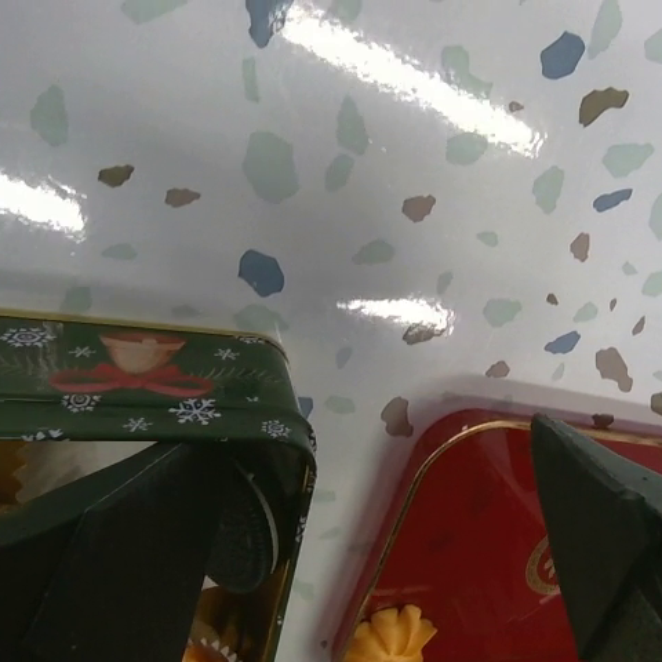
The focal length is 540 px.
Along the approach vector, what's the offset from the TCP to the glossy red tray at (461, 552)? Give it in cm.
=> 0.9
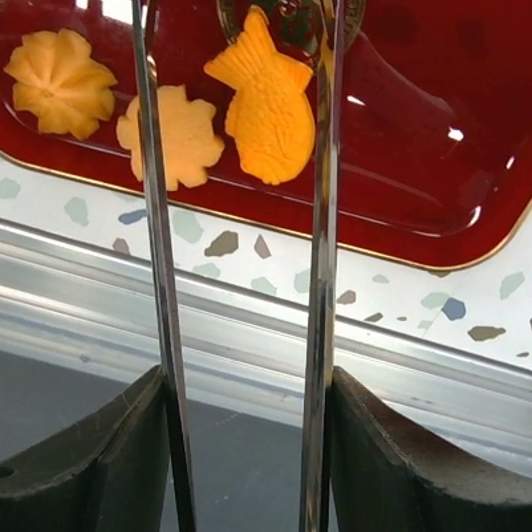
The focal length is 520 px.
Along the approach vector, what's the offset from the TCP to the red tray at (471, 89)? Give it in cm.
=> 12.2
